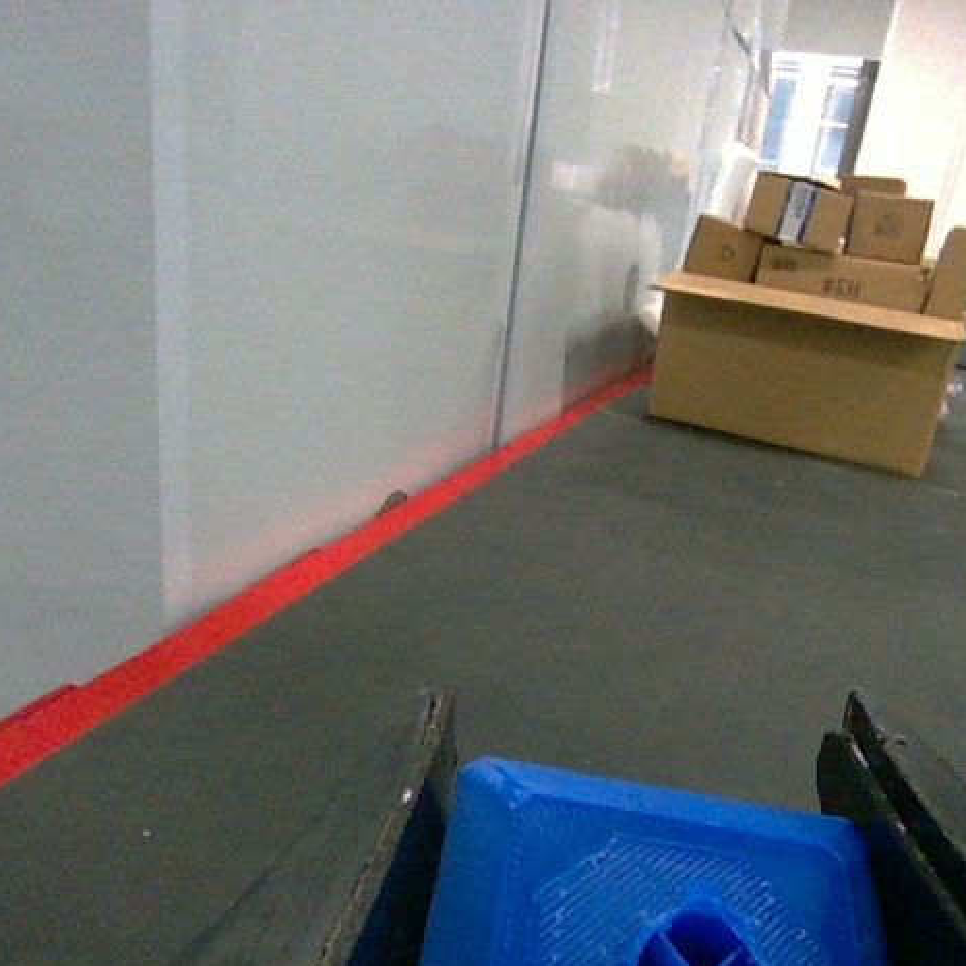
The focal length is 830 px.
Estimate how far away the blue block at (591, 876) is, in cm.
7.7
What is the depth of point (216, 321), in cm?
61.3
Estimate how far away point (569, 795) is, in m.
0.076
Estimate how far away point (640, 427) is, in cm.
139.1
